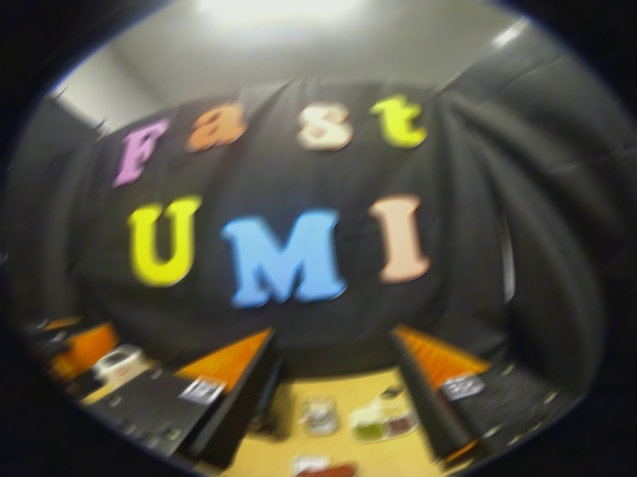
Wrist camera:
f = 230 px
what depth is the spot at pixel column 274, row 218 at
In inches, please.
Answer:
26.9 inches
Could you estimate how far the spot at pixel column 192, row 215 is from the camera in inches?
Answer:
25.8 inches
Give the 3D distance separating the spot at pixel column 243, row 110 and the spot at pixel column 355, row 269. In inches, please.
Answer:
31.8 inches
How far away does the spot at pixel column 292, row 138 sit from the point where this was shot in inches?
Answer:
28.0 inches
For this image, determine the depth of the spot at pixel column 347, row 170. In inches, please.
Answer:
28.1 inches
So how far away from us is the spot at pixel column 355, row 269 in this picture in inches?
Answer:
26.9 inches
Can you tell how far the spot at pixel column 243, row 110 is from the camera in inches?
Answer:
28.0 inches
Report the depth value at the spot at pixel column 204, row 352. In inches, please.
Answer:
24.3 inches
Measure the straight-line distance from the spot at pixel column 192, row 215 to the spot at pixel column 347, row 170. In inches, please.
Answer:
21.5 inches
